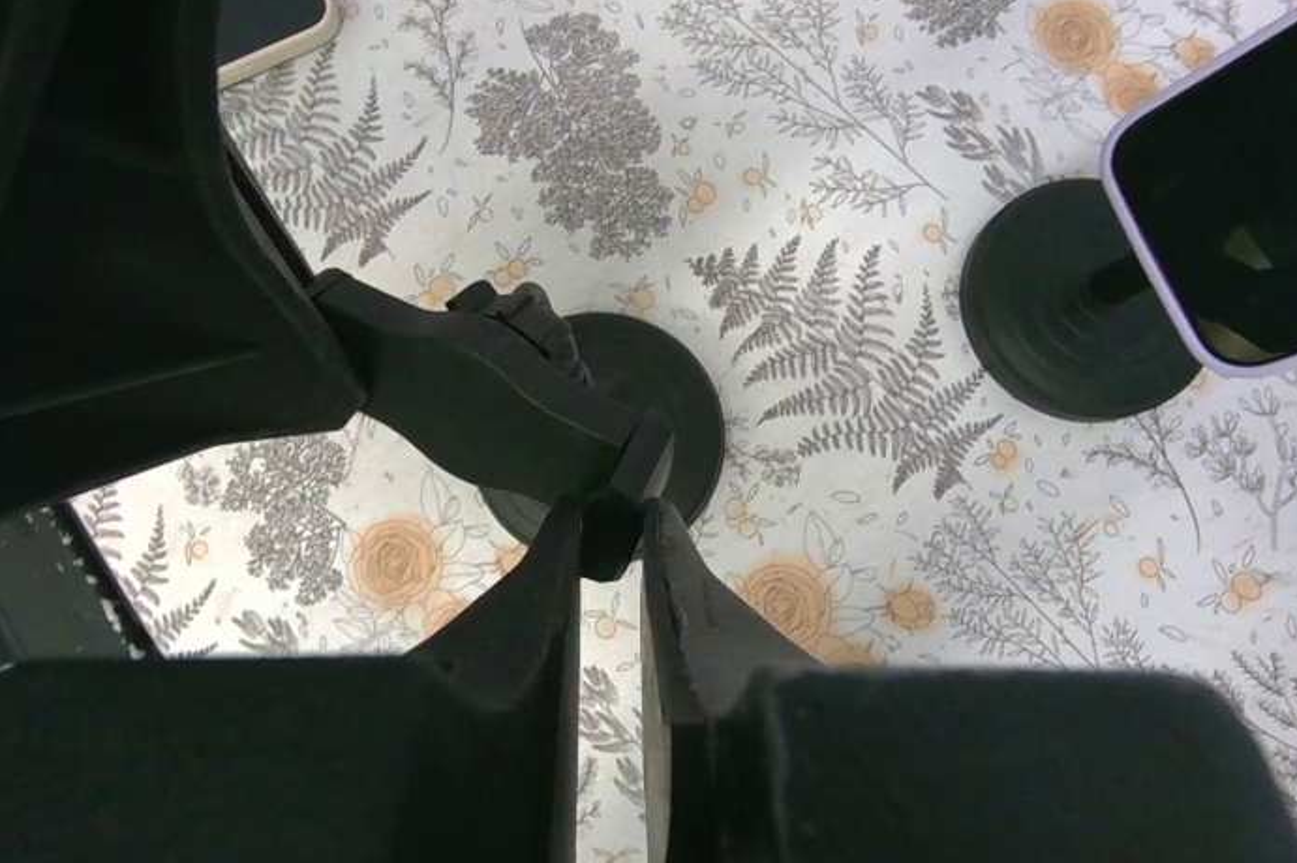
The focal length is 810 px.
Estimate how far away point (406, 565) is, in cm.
36.2
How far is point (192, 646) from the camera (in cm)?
35.9
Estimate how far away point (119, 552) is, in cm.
36.6
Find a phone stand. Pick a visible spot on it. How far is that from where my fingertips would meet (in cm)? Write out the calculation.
Where the fingertips would meet: at (617, 522), depth ≈ 14.9 cm
Phone stand: at (1074, 342), depth ≈ 35.4 cm
Forward = object depth − fingertip depth = 35.4 − 14.9 = 20.5 cm
Right of the fingertips ≈ 20.0 cm
Down from the fingertips ≈ -5.3 cm
Distance = √(forward² + right² + down²) = √(20.5² + 20.0² + (-5.3)²) = 29.1 cm
